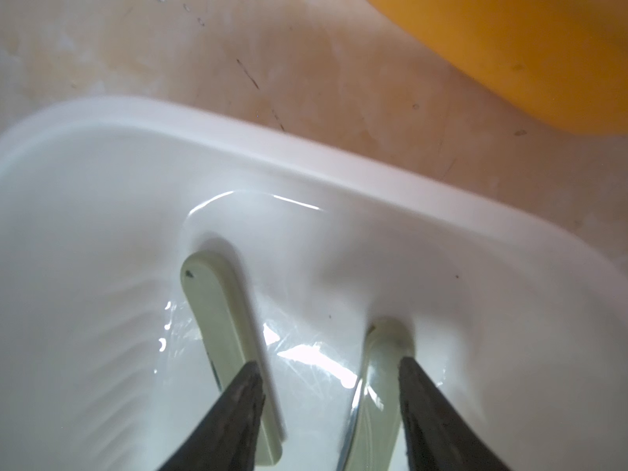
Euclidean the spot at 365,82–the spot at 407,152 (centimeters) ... 3.1
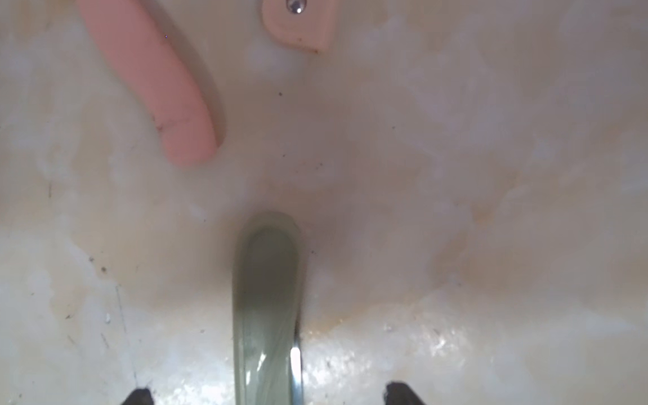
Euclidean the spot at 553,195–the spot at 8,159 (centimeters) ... 18.6
